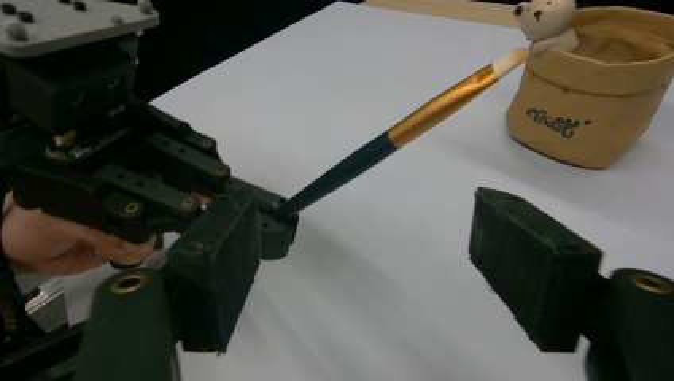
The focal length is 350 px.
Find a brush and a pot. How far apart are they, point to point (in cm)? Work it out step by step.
Brush: at (396, 134), depth ≈ 11.1 cm
Pot: at (592, 102), depth ≈ 19.7 cm
Gap across the image ≈ 13.2 cm
Depth gap = 19.7 - 11.1 = 8.6 cm
Total distance = √(gap across the image² + depth gap²) = √(13.2² + 8.6²) = 15.8 cm
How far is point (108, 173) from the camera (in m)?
0.15
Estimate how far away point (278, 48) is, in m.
0.50
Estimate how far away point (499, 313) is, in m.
0.18
